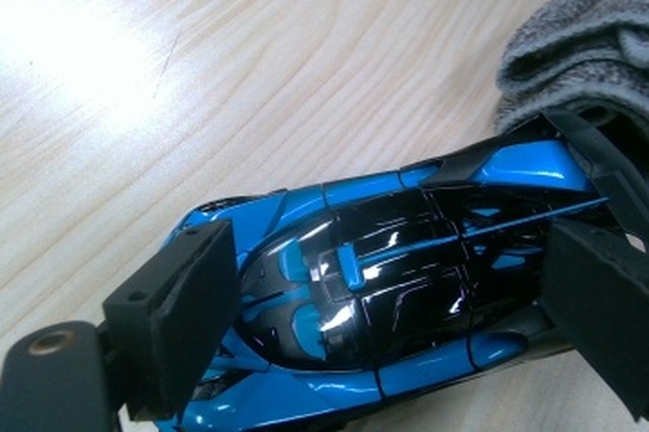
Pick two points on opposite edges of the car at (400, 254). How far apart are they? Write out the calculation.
Real size ~ 6.2 cm
Edge pixels: (379, 173), (436, 387)
Apparent size = sqrt((436 - 379)**2 + (387 - 173)**2) = 221 px
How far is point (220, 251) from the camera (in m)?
0.081
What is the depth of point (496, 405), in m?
0.113
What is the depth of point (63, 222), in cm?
13.6
